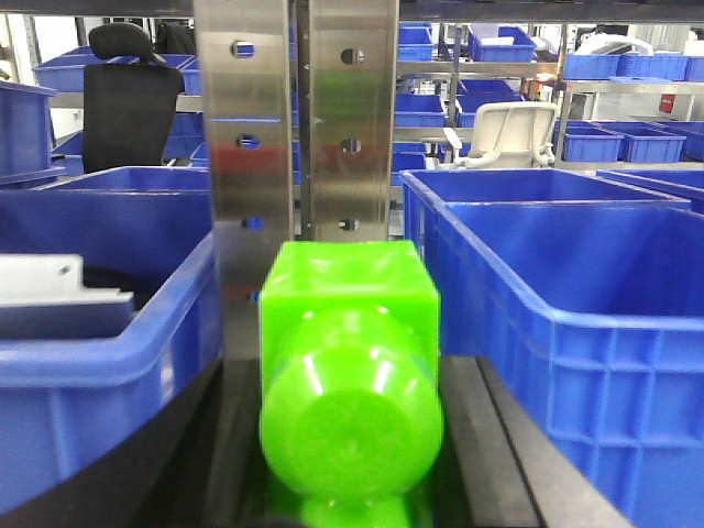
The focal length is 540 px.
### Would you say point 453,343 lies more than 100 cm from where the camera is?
no

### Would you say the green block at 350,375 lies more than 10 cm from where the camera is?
no

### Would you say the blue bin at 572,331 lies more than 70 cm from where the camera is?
no

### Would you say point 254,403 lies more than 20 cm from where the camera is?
no

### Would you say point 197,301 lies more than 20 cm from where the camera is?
yes

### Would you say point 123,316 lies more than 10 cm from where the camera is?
yes

